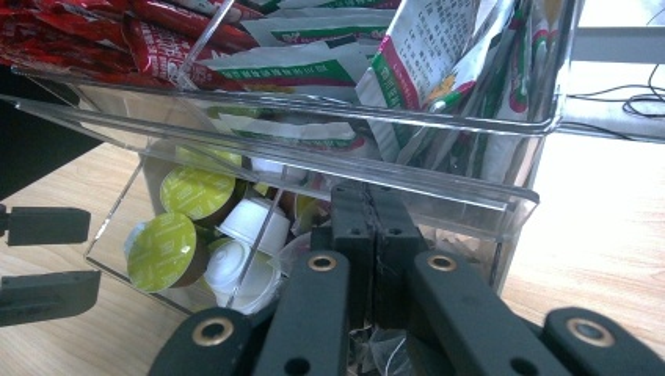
Which is nearest the camera out of pixel (25, 265) and pixel (634, 135)?
pixel (25, 265)

How far is it from pixel (251, 215) over to pixel (201, 157)? (Unit: centimeters) Just the number.
5

the camera and pixel (201, 157) more than 50 centimeters apart? True or false?
false

What is the depth value of pixel (579, 115)? (Unit: centimeters) Just the number.
169

How far into the scene is pixel (251, 215), counting from the camera? (Unit: centimeters) Just the number.
23

need distance pixel (193, 263) to pixel (634, 135)
(Unit: centimeters) Just the number.
195

